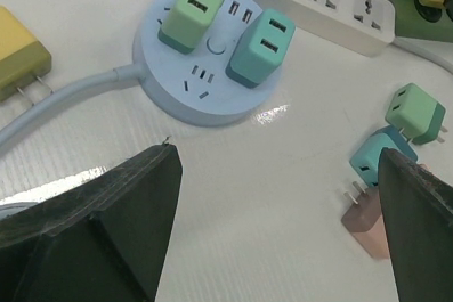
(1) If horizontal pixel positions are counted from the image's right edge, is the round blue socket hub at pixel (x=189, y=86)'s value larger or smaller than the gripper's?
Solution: larger
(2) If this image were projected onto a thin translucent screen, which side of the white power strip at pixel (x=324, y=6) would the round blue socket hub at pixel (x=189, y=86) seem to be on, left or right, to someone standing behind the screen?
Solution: right
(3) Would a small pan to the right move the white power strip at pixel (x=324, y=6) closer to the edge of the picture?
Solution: no
